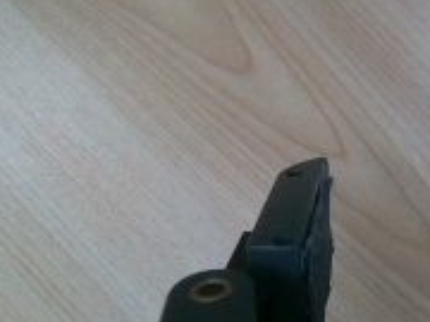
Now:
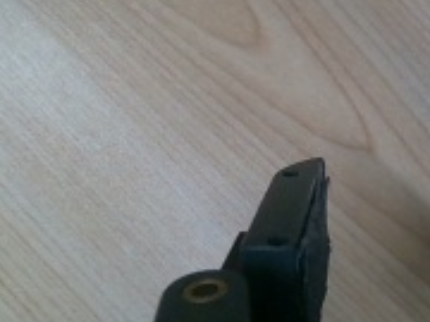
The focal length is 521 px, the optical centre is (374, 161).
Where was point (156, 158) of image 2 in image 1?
[163, 165]
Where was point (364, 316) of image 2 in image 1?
[339, 296]
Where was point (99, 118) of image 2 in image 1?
[115, 132]
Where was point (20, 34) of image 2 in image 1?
[50, 64]
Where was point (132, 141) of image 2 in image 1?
[143, 152]
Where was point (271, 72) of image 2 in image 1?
[259, 93]
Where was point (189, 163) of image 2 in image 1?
[191, 169]
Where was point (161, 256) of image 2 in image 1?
[166, 248]
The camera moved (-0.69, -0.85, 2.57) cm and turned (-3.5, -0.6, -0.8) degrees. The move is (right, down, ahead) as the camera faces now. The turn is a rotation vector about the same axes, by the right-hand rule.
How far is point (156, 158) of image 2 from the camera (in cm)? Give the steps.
Match in image 1: (163, 165)
Lens distortion: small
Without the rotation = (163, 165) rotated by (3.5, 0.6, 0.8) degrees = (169, 130)
Disparity in y = 130 − 158 = -28 px
Pixels from centre = 130 − 161 = -31 px
Depth = (focal length × move down − pixels from centre × move ahead) / disparity = (521 × (-0.85) − (-31) × 2.57) / (-28) = (-442.85 − (-79.67)) / (-28) = -363.18 / (-28) = 13.0 cm
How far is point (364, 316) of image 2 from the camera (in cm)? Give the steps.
Match in image 1: (339, 296)
Lens distortion: small
Without the rotation = (339, 296) rotated by (3.5, 0.6, 0.8) degrees = (343, 262)
Disparity in y = 262 − 316 = -54 px
Pixels from centre = 262 − 161 = 101 px
Depth = (focal length × move down − pixels from centre × move ahead) / disparity = (521 × (-0.85) − 101 × 2.57) / (-54) = (-442.85 − 259.57) / (-54) = -702.42 / (-54) = 13.0 cm
